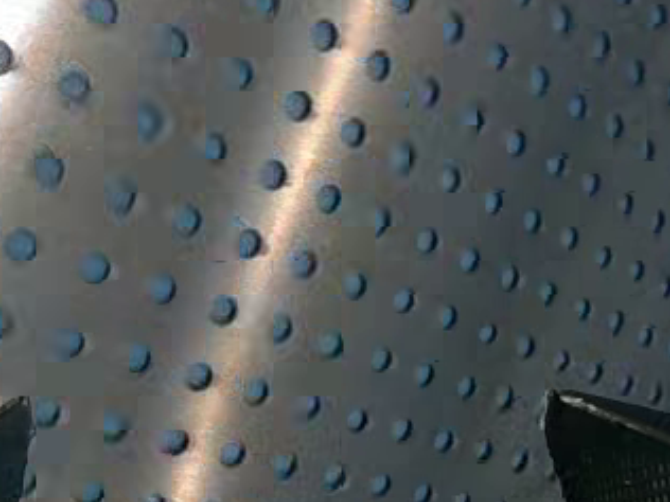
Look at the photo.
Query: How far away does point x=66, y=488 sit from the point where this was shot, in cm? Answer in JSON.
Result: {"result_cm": 19.4}
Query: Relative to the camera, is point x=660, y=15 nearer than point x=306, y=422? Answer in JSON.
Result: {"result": false}
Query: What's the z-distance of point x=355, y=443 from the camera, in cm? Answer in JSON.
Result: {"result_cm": 25.0}
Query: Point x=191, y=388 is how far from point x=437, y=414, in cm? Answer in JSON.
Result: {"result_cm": 9.2}
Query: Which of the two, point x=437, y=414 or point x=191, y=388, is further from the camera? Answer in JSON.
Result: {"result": "point x=437, y=414"}
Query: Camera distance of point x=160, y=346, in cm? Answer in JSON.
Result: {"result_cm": 20.1}
